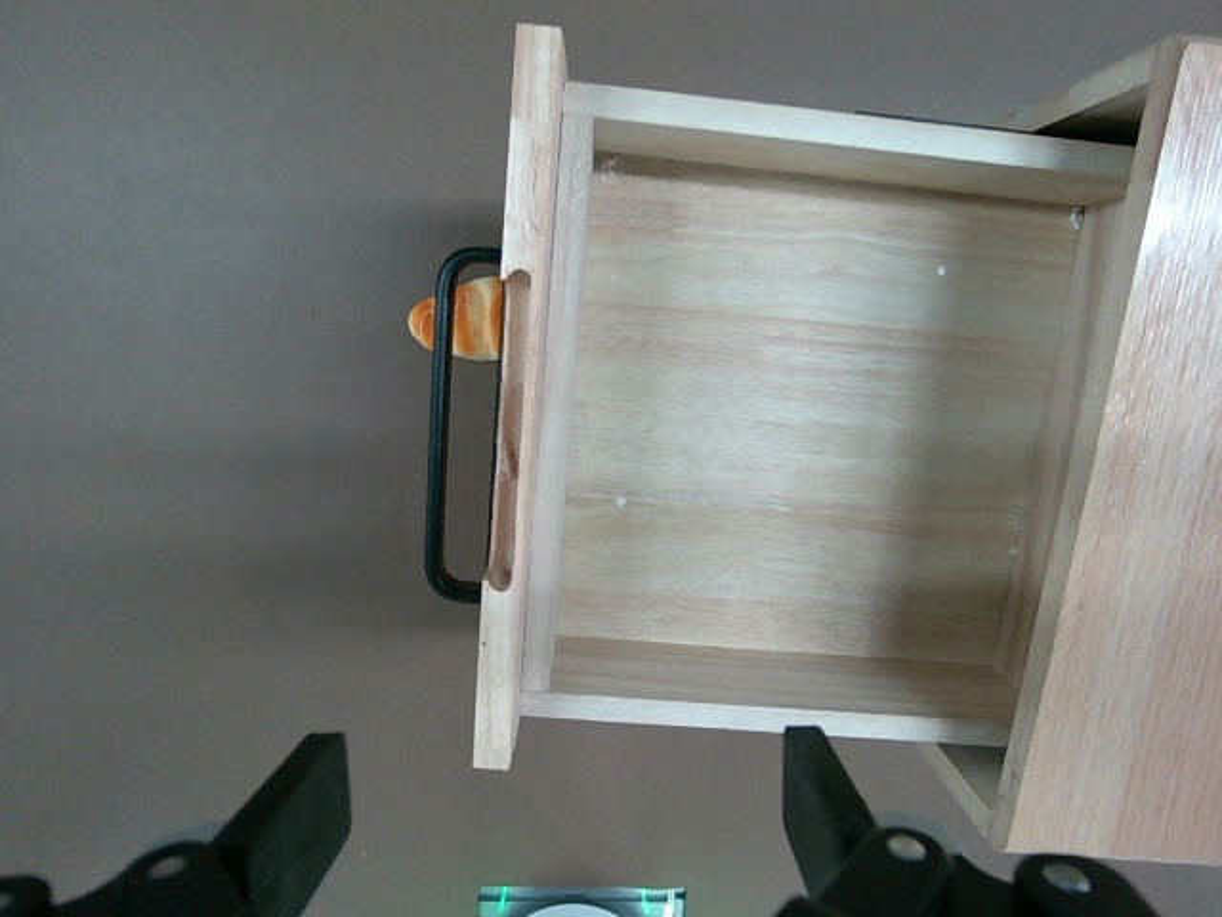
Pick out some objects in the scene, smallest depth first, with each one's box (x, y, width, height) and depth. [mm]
wooden drawer cabinet: [475, 27, 747, 835]; 404 mm
orange bread roll: [409, 277, 95, 84]; 559 mm

